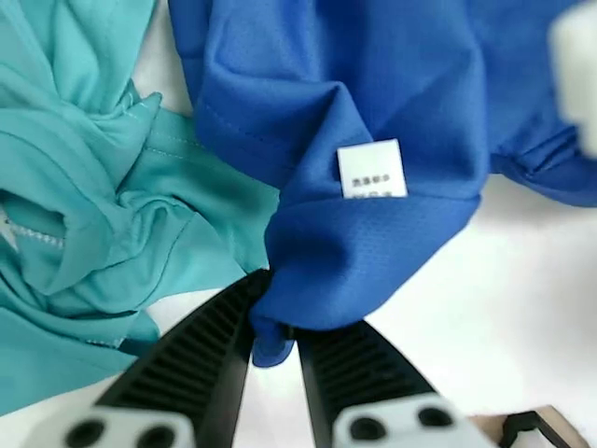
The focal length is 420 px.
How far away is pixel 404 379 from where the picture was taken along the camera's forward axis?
87 millimetres

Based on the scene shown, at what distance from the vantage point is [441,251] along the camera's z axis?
18.1cm

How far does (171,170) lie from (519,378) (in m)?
0.19

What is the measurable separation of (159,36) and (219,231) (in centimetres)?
7.6

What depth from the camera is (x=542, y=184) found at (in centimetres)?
15.4

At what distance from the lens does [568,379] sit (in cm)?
20.1

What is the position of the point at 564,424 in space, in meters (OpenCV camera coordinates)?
(0.134, 0.101, 0.211)

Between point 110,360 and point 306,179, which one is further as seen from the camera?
point 110,360

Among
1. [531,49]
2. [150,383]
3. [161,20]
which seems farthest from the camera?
[161,20]

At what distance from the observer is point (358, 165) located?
10.4 cm

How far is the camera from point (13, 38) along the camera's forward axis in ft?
0.47

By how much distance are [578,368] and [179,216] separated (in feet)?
0.64

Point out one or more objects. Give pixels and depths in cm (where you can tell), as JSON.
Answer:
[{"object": "teal shirt", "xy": [84, 187], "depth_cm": 13.9}, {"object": "white label", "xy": [372, 169]}]

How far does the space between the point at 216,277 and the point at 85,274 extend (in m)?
0.05

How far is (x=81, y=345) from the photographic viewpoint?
6.50 inches

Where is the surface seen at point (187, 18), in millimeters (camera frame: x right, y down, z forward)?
(-36, -67, 138)

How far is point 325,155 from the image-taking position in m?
0.11

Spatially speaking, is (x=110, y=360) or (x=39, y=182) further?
(x=110, y=360)
